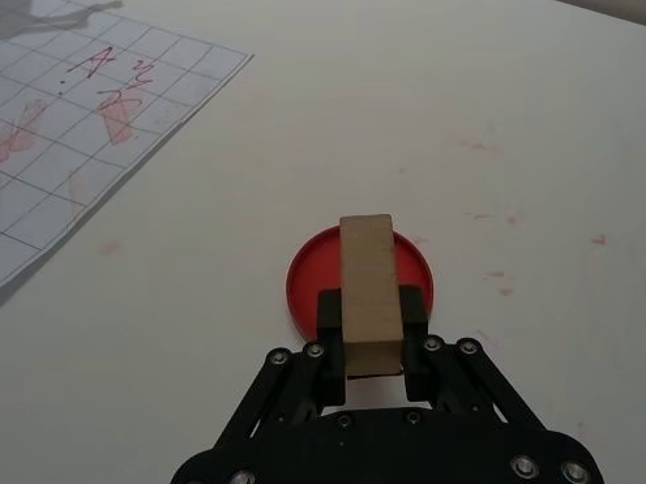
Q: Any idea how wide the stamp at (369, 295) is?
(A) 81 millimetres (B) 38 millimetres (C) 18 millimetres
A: (C) 18 millimetres
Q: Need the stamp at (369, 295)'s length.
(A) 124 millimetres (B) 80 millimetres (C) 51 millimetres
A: (C) 51 millimetres
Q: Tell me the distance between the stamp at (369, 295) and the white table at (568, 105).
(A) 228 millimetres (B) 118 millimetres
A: (A) 228 millimetres
